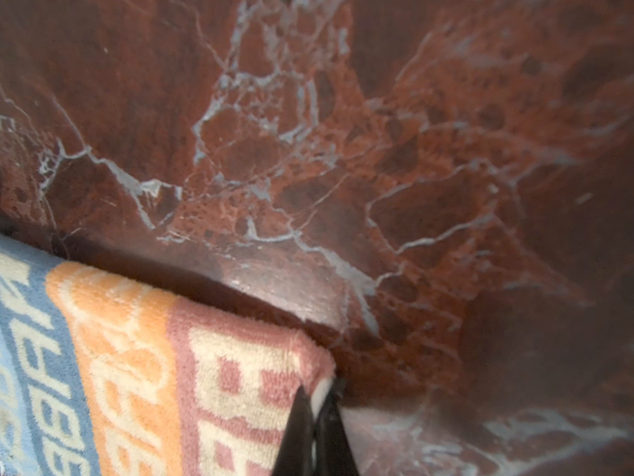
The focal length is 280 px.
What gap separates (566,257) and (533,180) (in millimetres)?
18

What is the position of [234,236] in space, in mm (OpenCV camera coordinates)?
(-28, 0, 93)

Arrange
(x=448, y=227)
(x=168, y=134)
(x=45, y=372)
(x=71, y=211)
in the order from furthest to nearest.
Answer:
(x=45, y=372) → (x=71, y=211) → (x=168, y=134) → (x=448, y=227)

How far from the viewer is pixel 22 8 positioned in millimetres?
97

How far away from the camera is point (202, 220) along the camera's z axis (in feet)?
0.313

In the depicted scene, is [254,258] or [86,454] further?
[86,454]

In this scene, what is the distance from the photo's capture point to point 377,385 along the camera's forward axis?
0.293ft

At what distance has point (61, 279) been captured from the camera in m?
0.115

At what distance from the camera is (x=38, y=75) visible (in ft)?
0.339

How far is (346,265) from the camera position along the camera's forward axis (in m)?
0.082

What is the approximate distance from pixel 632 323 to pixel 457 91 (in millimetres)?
62

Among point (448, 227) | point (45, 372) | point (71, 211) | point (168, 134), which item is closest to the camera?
point (448, 227)

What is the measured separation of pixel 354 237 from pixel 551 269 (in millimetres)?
46

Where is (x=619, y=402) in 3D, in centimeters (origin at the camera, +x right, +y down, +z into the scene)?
(7.3, 3.7, 6.8)

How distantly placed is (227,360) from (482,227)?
3.48 inches

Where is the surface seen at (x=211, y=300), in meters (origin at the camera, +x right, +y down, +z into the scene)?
(-0.040, 0.022, 0.104)

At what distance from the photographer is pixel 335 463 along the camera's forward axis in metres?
0.062

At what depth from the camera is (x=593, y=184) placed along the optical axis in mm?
59

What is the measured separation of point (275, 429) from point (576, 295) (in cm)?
9.7

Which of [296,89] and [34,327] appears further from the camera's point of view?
[34,327]

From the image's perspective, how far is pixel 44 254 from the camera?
125 millimetres

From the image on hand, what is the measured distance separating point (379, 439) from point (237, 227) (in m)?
0.083

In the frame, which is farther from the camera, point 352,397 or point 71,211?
point 71,211
